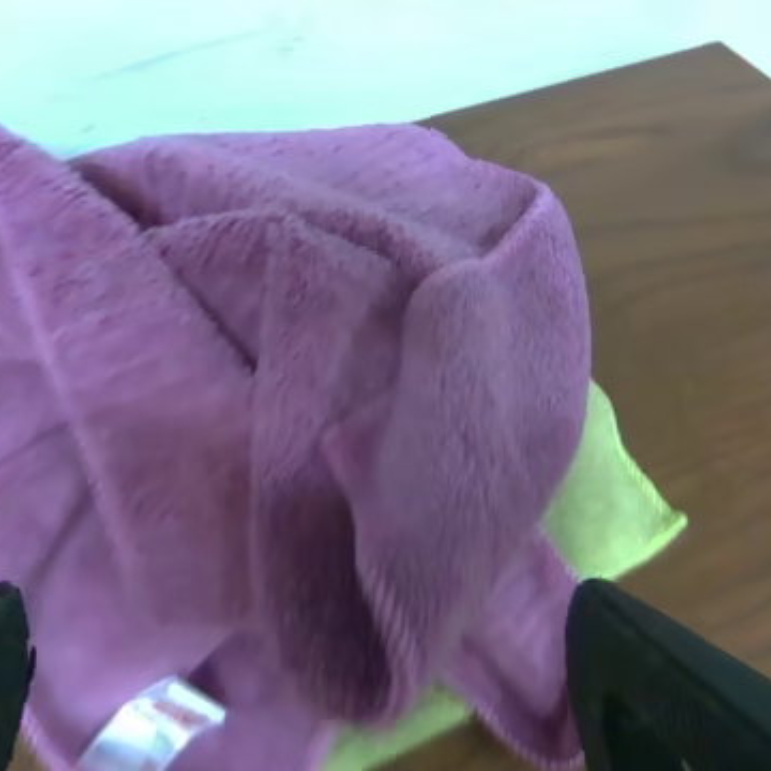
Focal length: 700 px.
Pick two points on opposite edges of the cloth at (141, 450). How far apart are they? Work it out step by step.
Real span ≈ 15.7 cm
Edges: (136, 692), (148, 140)
Span in pixels = √((148 - 136)² + (692 - 140)²) = 552 px
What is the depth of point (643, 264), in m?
0.318
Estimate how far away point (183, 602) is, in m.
0.172
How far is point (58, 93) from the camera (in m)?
0.323
